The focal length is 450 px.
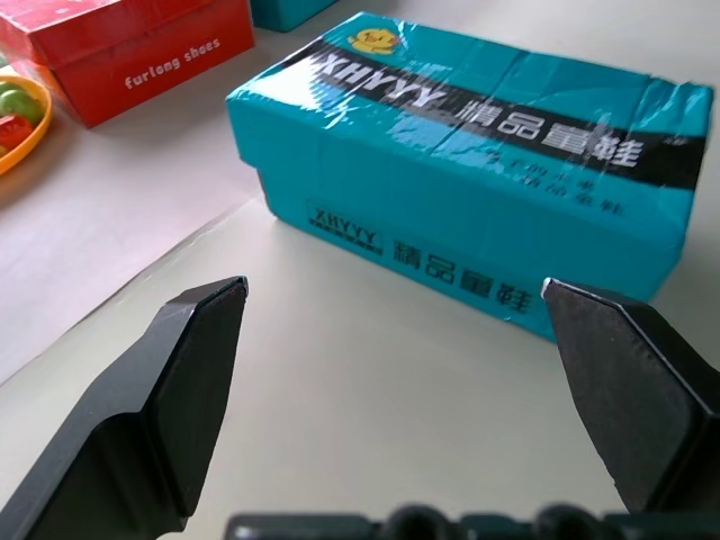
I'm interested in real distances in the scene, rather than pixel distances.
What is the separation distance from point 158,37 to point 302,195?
0.863 ft

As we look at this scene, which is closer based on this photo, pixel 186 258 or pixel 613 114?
pixel 613 114

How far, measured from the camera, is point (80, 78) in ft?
1.226

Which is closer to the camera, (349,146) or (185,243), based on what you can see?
(349,146)

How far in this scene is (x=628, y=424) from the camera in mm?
72

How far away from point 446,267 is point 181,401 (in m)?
0.182

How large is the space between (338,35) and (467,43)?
79 millimetres

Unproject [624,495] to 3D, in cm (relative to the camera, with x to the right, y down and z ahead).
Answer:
(4.4, 3.7, 7.2)

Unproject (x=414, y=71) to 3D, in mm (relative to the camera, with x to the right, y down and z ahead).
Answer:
(30, -110, 242)

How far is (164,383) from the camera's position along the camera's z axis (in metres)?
0.063

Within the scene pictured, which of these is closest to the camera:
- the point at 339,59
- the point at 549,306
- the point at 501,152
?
the point at 549,306

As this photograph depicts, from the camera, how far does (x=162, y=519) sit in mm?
67

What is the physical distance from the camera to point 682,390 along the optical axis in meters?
0.062

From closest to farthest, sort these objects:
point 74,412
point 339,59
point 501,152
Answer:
1. point 74,412
2. point 501,152
3. point 339,59

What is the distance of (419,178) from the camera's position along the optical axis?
20.1cm

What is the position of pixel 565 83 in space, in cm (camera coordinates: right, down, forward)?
(10.7, -9.8, 22.7)

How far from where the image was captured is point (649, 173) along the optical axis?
181mm

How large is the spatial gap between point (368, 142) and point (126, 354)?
0.159 meters

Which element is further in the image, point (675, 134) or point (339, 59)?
point (339, 59)

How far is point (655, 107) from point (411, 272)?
145 mm

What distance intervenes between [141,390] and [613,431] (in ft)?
0.251

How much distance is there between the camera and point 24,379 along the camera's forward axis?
0.835 feet

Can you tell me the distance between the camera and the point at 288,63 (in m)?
0.253
